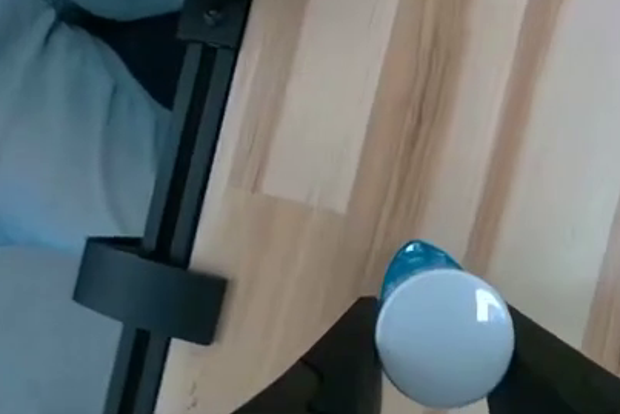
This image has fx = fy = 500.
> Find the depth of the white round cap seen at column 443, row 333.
7.9 cm
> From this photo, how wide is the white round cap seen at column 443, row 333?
2.2 cm
